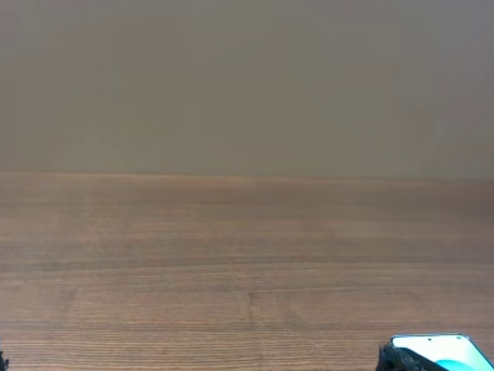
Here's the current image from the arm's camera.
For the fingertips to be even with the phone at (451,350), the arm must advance 17.0 centimeters.
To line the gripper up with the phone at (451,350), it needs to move 20.3 centimeters right.
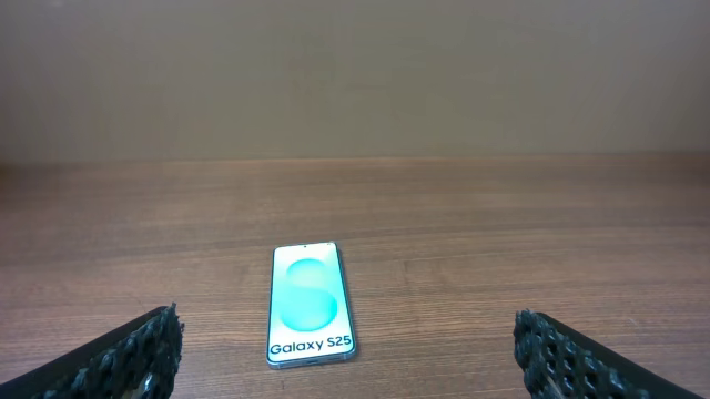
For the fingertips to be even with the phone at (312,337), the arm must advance 13.9 centimeters.
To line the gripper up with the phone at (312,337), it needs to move 3.4 centimeters left.
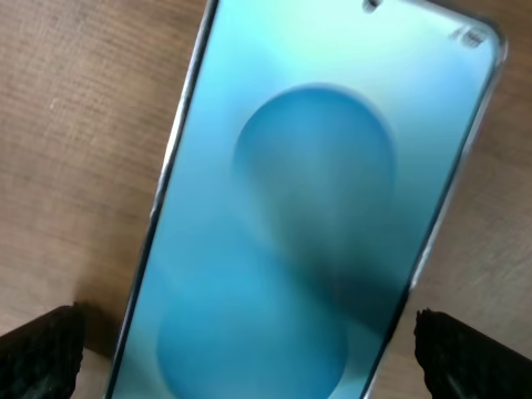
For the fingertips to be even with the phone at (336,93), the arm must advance 1.7 centimeters.
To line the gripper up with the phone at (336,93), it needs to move 2.0 centimeters right.
